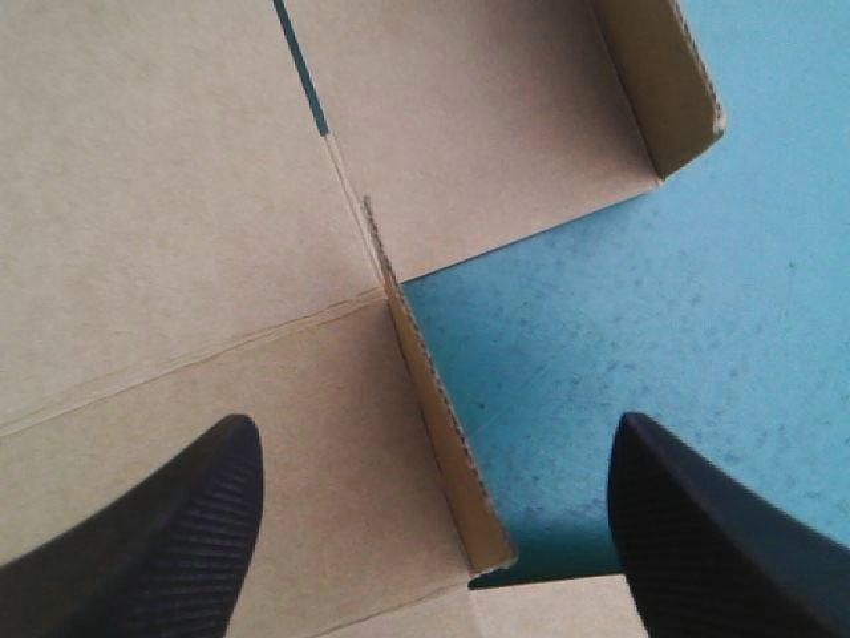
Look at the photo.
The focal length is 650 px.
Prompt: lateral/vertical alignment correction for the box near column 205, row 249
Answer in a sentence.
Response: For the TCP to aim directly at the box near column 205, row 249, the required in-plane correction is 82 mm to the left and 1 mm up.

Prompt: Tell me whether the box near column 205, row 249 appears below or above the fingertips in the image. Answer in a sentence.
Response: In the image, the box near column 205, row 249 is above the fingertips.

